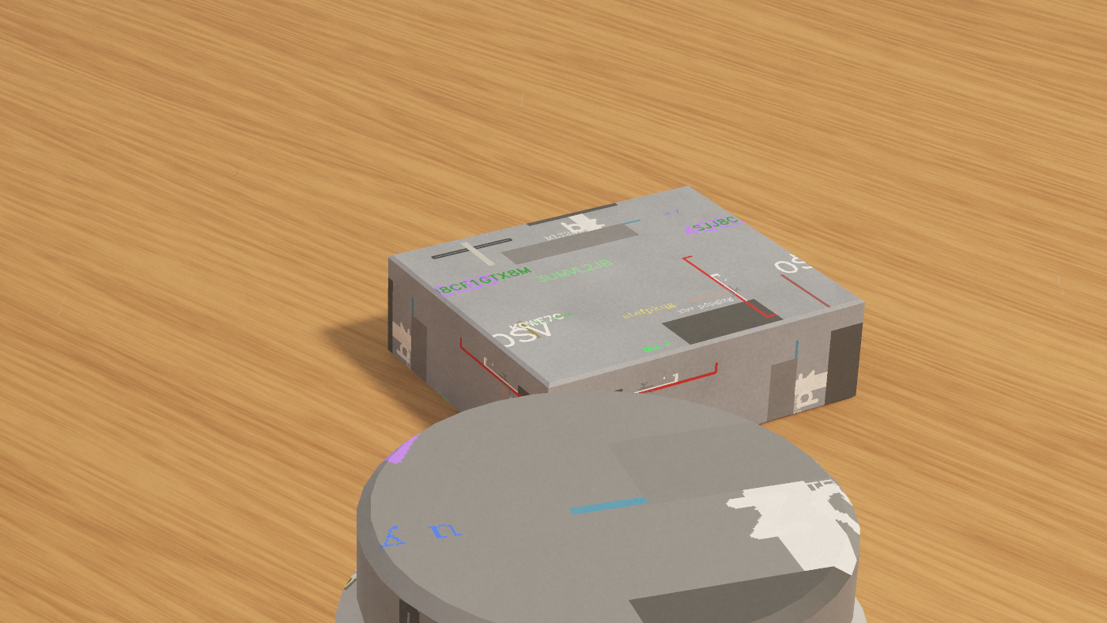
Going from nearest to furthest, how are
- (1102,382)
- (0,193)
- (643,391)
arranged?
(643,391), (1102,382), (0,193)

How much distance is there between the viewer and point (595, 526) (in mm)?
367

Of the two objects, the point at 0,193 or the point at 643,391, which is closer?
the point at 643,391

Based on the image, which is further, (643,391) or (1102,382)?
(1102,382)

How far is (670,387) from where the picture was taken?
0.60 metres

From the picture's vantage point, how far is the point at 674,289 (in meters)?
0.63

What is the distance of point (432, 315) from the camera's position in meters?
0.62

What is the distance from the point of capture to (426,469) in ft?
1.24

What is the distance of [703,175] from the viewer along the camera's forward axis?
2.466 ft

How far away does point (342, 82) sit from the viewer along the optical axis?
0.80m

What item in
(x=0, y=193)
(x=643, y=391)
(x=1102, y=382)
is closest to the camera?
(x=643, y=391)

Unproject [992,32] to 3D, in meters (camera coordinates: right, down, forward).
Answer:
(0.144, -0.091, 0.861)

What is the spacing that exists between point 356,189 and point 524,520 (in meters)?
0.38

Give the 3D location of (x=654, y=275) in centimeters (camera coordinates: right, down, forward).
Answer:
(2.4, -0.9, 63.3)

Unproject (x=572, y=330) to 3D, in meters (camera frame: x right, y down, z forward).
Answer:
(0.004, 0.004, 0.607)

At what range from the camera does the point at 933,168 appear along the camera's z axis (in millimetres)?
761

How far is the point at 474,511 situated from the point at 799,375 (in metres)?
0.27

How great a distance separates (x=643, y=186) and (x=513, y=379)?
0.523ft

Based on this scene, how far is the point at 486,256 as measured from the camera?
2.098ft

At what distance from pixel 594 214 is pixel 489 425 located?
10.87 inches

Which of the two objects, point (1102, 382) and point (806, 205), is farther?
point (806, 205)

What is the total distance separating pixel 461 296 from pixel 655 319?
46mm

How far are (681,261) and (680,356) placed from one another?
4.6 cm
